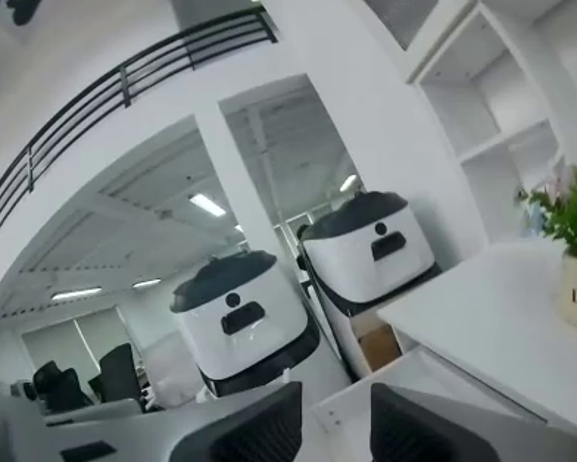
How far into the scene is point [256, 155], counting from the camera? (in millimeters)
3252 millimeters
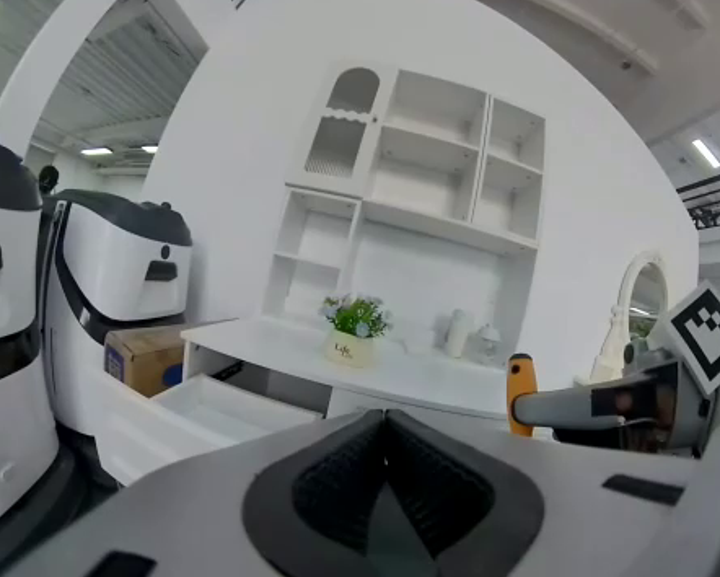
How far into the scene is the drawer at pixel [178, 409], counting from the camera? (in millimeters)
475 millimeters
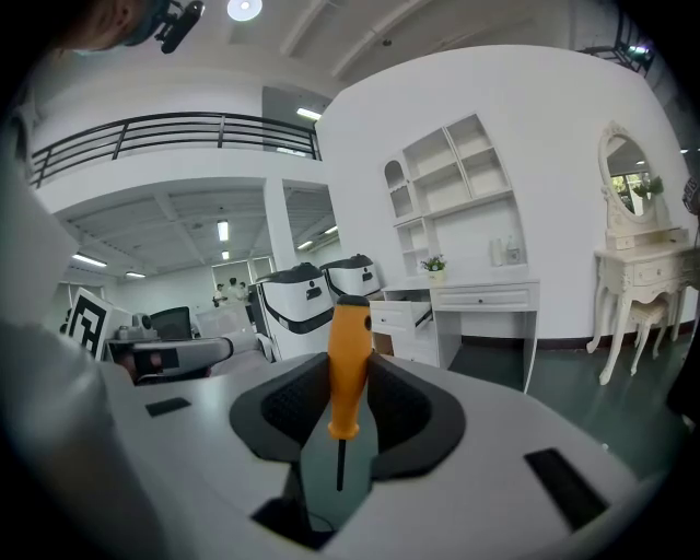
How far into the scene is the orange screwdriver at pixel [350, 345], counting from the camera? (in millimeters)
94 millimeters
